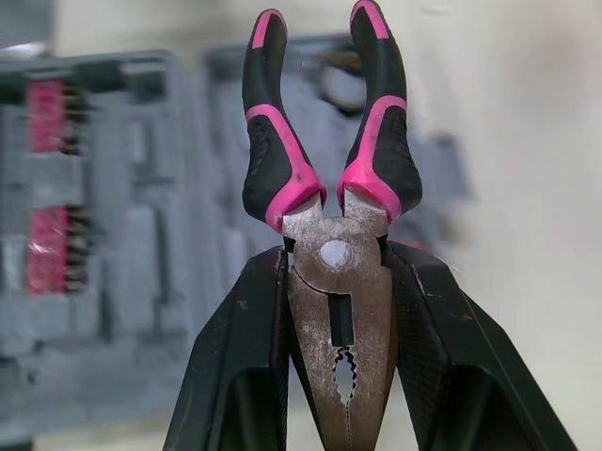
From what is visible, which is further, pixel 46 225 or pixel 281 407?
pixel 46 225

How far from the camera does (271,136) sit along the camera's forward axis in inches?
3.92

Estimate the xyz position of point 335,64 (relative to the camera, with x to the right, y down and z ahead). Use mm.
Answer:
(21, -102, 231)

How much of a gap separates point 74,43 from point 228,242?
0.176 meters

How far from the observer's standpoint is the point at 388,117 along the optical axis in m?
0.102

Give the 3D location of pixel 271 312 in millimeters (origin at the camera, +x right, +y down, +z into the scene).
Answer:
(-6, 16, 67)

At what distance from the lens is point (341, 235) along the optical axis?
0.087 m

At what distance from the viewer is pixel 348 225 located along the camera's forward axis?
0.289ft

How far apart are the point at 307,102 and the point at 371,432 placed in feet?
0.641

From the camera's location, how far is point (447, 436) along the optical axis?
6.4cm

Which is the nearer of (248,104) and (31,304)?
(248,104)

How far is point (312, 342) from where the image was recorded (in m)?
0.079

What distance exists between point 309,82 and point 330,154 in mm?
52

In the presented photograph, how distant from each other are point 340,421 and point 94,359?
0.539 feet

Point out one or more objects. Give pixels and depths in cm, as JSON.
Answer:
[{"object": "pliers", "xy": [361, 246], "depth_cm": 8.6}]

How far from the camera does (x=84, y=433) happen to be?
0.180 meters

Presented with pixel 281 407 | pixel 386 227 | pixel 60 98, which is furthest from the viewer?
pixel 60 98

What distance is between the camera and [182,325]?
0.190 meters
